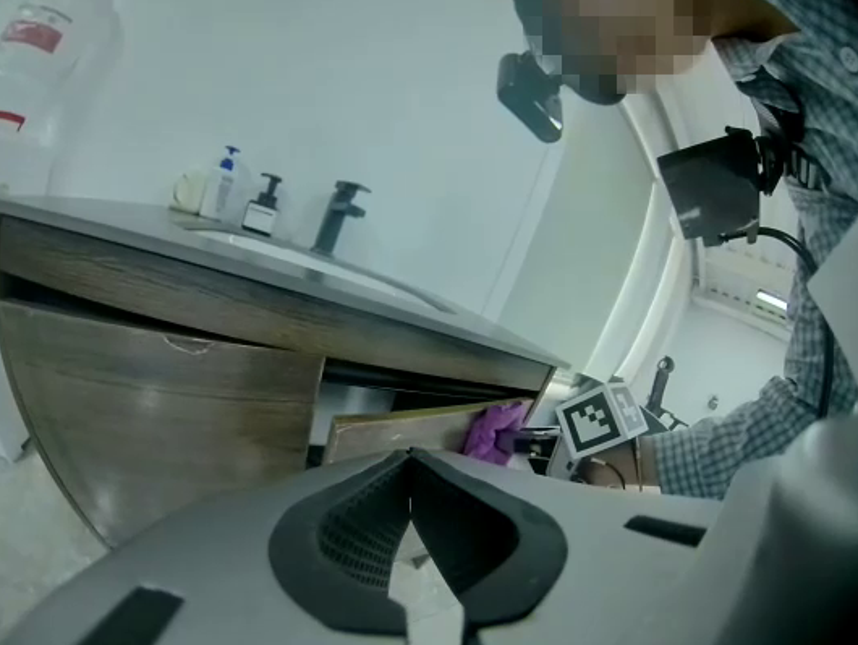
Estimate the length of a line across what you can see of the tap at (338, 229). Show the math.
Real span ~ 18.2 cm
Edges: (329, 255), (356, 183)
Apparent span = sqrt((356 - 329)**2 + (255 - 183)**2) = 77 px
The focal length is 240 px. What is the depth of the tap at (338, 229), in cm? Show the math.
Distance from the camera = focal length * real span / apparent span = 240 * 18.2 / 77 = 56.7 cm
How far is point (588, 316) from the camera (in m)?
1.571
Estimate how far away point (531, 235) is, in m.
0.878
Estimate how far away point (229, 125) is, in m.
0.416
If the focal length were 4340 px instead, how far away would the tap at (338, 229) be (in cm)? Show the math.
Distance from the camera = focal length * real span / apparent span = 4340 * 18.2 / 77 = 1025.8 cm
